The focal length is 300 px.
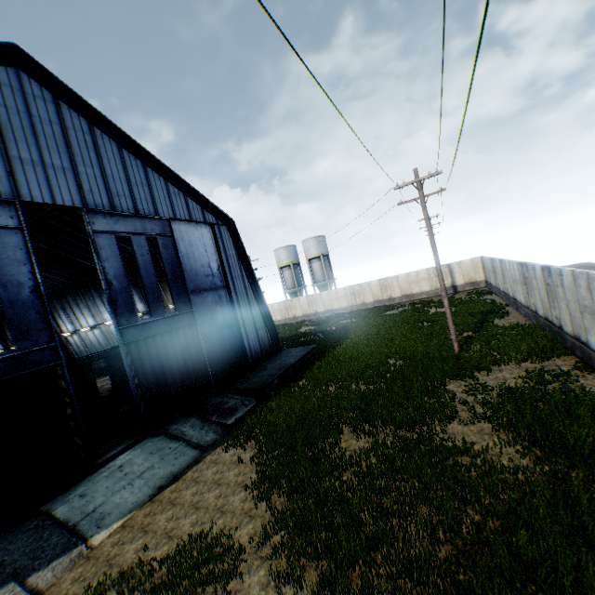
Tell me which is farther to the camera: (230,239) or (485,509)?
(230,239)

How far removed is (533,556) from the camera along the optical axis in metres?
5.03

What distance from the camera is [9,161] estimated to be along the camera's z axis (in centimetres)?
1116

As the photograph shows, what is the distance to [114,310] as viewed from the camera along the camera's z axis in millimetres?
13359

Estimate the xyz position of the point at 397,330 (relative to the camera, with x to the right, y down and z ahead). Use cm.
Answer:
(774, 256, 2305)

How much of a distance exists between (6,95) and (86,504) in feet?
50.1

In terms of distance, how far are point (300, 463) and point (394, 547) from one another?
412 centimetres

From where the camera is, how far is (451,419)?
9977 mm

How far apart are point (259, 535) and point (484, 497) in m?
5.27

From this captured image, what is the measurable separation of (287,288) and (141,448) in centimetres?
4177

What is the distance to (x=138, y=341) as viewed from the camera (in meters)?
14.1

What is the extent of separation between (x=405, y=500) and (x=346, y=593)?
86.7 inches

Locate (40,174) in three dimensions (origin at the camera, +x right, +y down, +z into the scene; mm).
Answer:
(-10348, -4959, 11977)

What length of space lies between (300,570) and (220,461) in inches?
240

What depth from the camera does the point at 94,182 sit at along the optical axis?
546 inches

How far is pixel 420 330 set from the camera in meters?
21.5

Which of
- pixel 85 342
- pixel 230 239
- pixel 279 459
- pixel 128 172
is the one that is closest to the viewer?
pixel 279 459

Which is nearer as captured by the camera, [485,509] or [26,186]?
[485,509]

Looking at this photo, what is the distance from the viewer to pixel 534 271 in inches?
601

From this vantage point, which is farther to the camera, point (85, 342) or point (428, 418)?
point (85, 342)

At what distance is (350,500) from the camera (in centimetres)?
764

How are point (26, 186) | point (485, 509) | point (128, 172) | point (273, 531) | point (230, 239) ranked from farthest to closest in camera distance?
point (230, 239) > point (128, 172) > point (26, 186) > point (273, 531) > point (485, 509)

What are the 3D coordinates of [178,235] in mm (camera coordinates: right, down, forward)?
(-7121, -3685, 17734)
